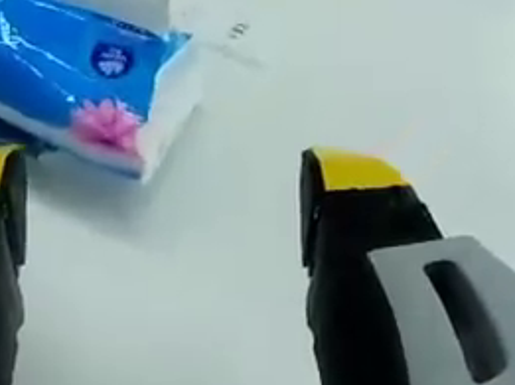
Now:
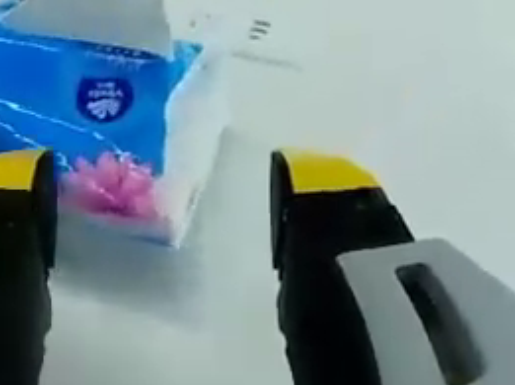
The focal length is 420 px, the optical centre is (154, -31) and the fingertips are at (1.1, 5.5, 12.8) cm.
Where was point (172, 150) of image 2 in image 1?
[155, 109]
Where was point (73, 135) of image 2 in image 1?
[85, 82]
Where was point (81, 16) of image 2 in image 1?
out of view
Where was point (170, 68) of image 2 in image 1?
[164, 46]
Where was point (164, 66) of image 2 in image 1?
[160, 44]
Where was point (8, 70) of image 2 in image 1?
[41, 26]
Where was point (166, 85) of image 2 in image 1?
[159, 59]
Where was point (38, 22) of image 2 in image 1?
out of view
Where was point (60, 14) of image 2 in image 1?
out of view
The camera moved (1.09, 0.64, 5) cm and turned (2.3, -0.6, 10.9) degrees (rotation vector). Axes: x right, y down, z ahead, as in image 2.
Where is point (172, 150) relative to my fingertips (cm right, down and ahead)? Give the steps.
Match in image 1: (155, 109)
Lens distortion: too large to triangulate
Estimated depth ≈ 13.8 cm
Right of the camera ≈ 0.7 cm
Down from the camera ≈ 6.4 cm
Offset = (right, down, depth) − fingertips = (0.7, 6.4, 13.8) − (1.1, 5.5, 12.8) = (-0.4, 0.9, 1.0) cm
Would the fingertips close on that exact spot? maybe
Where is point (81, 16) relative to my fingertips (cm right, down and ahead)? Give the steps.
Match in image 1: out of view, so can't triangulate
Estimated depth ≈ 15.9 cm
Right of the camera = (x − centre x) × depth ÷ focal length = (81 − 154) × 15.9 ÷ 420 = -2.8 cm
Down from the camera = (y − centre y) × depth ÷ focal length = (16 − (-31)) × 15.9 ÷ 420 = 1.8 cm
Offset = (right, down, depth) − fingertips = (-2.8, 1.8, 15.9) − (1.1, 5.5, 12.8) = (-3.9, -3.7, 3.1) cm
Would the fingertips close on that exact spot? no
